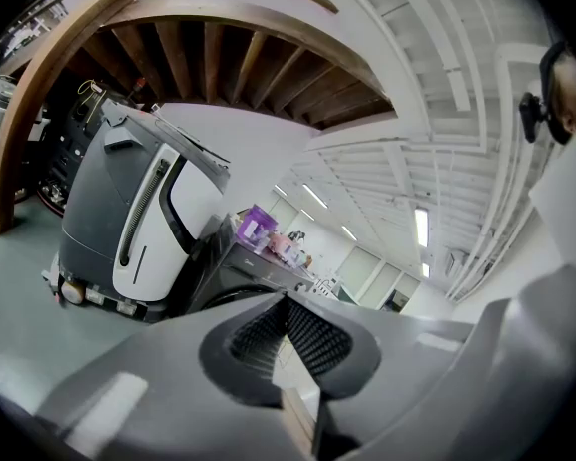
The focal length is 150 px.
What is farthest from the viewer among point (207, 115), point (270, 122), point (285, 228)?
point (285, 228)

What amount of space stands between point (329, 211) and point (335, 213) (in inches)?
9.80

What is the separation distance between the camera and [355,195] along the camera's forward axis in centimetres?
332.5

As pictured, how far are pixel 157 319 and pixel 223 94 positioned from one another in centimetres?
212.6

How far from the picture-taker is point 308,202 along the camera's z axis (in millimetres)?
5895

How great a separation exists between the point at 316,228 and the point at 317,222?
1.144ft

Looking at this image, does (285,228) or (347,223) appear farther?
(285,228)

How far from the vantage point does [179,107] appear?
113.5 centimetres

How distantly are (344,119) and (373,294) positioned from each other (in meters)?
6.137

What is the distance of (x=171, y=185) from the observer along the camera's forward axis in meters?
0.484

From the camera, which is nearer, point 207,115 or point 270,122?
point 207,115

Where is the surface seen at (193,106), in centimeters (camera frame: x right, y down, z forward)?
(-106.9, -141.0, 119.8)

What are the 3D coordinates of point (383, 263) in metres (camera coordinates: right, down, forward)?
(3.926, 1.406, 5.603)

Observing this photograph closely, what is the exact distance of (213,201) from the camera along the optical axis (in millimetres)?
670

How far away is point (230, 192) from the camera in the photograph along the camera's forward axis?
1.807 metres

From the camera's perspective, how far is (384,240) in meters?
4.393

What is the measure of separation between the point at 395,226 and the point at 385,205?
763mm

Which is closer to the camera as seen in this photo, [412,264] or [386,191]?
[386,191]

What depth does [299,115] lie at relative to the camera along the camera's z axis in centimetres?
158.9

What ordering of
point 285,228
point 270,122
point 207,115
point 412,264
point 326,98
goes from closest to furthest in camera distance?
1. point 326,98
2. point 207,115
3. point 270,122
4. point 412,264
5. point 285,228

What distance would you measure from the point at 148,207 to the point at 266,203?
679.4 centimetres

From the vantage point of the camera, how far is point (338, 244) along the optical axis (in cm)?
703.0

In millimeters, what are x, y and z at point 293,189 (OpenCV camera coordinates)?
(242, -1612, 5698)
